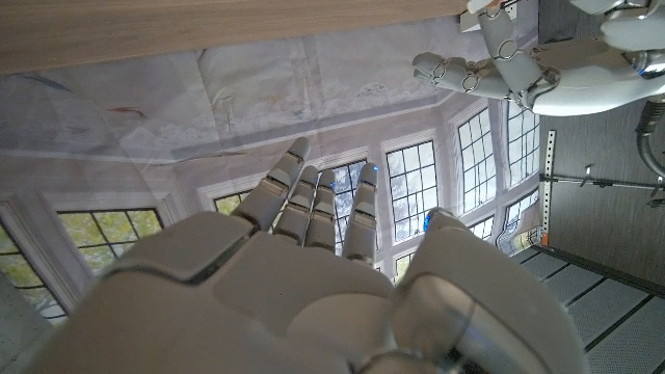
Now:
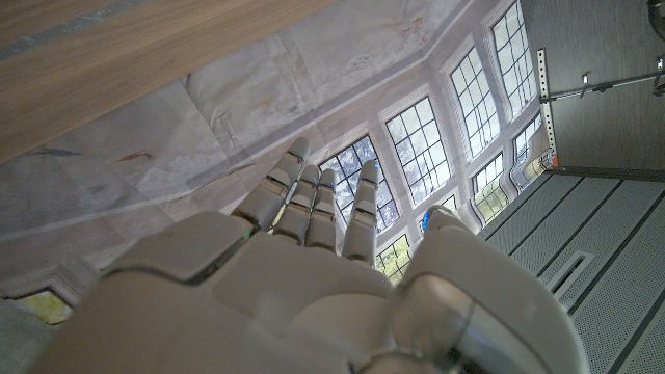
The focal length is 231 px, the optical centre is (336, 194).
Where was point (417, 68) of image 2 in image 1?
[428, 111]
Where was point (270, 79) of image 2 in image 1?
[283, 78]
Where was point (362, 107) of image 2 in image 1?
[366, 131]
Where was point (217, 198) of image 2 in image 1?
[199, 176]
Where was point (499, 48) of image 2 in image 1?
[511, 116]
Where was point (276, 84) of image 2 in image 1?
[288, 85]
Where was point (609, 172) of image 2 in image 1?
[593, 266]
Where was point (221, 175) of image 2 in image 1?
[209, 154]
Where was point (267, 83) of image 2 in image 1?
[279, 81]
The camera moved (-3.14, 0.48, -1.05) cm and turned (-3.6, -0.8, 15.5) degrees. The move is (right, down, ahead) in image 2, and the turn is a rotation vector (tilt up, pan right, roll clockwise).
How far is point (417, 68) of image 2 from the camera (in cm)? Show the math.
Match in image 1: (428, 111)
Lens distortion: small, but non-square pixels can throw off triangulation
Depth by eye ≈ 68.1 cm
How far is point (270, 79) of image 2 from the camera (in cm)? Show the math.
Match in image 1: (283, 78)
Lens distortion: small, but non-square pixels can throw off triangulation
Depth by eye ≈ 54.1 cm
